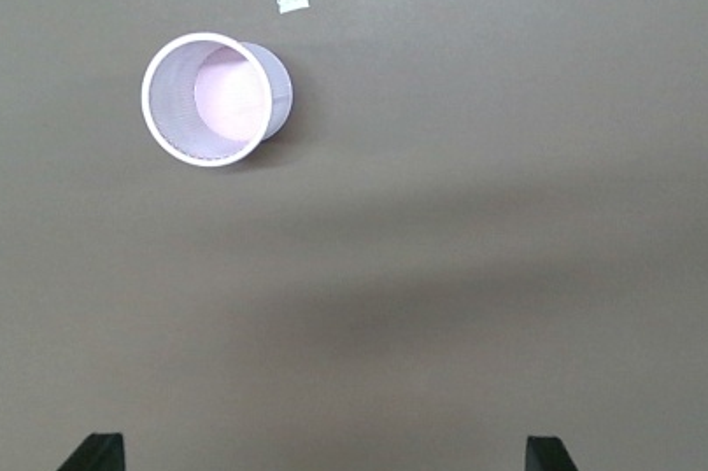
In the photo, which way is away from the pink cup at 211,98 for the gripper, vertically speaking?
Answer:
Down
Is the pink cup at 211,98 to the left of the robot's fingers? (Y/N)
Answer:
Y
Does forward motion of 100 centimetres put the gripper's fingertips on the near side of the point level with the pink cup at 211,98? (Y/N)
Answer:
N
